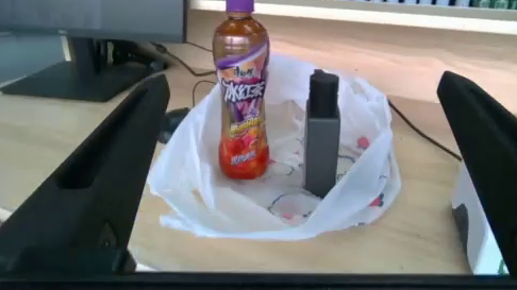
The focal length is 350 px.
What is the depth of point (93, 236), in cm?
7.1
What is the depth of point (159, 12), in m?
0.636
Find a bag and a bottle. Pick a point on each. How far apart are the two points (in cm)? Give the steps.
Bag: at (252, 211), depth ≈ 32.9 cm
Bottle: at (240, 34), depth ≈ 35.9 cm
Difference across the image ≈ 17.2 cm
Depth difference = 35.9 - 32.9 = 3.0 cm
Distance = sqrt(difference across the image^2 + depth difference^2) = sqrt(17.2^2 + 3.0^2) = 17.5 cm
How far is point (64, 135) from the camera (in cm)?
53.8
